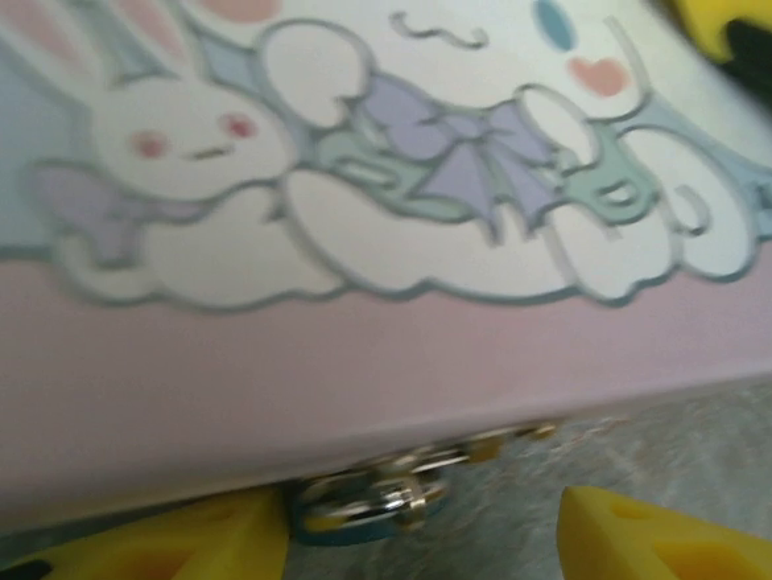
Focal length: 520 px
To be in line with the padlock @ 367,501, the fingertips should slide 0.9 centimetres left.
